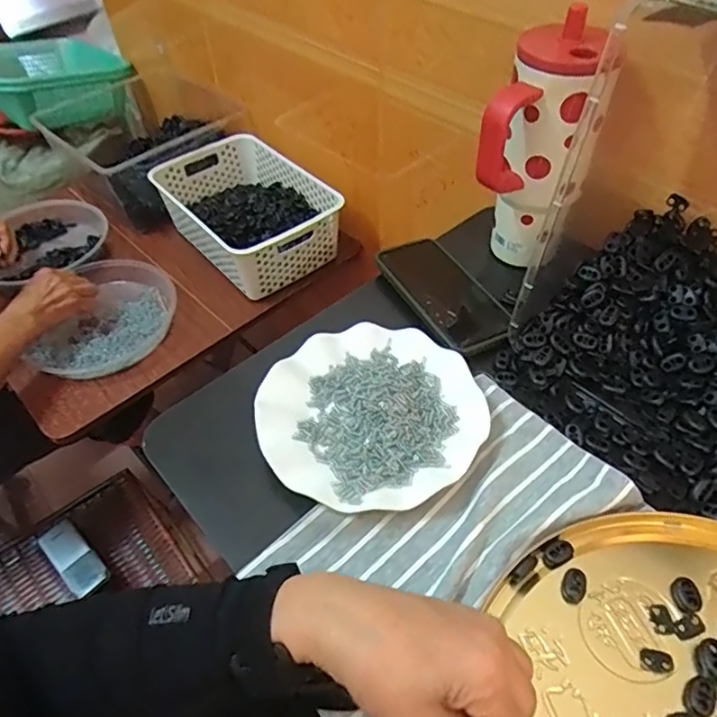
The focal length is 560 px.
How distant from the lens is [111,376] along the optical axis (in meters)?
0.803

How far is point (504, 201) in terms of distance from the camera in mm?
562

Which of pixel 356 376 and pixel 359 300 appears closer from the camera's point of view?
pixel 356 376

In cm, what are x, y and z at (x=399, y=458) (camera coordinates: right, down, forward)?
(3.2, 7.7, 43.5)

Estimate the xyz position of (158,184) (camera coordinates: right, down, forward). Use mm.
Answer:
(-346, -301, 964)

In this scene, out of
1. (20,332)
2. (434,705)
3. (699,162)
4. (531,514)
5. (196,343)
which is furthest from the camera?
(196,343)

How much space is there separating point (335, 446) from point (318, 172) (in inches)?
25.13

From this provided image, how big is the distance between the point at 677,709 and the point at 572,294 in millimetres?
320

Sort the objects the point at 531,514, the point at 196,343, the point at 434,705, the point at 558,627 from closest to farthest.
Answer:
1. the point at 434,705
2. the point at 558,627
3. the point at 531,514
4. the point at 196,343

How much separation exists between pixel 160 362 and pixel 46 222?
44.6 cm

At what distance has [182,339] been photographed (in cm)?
85.3

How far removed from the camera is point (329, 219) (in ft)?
2.882

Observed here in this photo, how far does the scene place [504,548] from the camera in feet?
1.315

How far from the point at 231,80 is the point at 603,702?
1.225 meters

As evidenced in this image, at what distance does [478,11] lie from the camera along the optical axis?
583 millimetres

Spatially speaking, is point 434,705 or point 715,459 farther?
point 715,459

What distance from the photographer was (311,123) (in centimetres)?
108.7

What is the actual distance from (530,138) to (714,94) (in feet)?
0.474

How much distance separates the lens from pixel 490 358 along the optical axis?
53.2 cm

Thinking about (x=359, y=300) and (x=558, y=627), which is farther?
(x=359, y=300)

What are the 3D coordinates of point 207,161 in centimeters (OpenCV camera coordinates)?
(-27.7, -36.2, 102.7)

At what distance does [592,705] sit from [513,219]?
1.391 ft

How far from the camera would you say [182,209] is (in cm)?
100.0
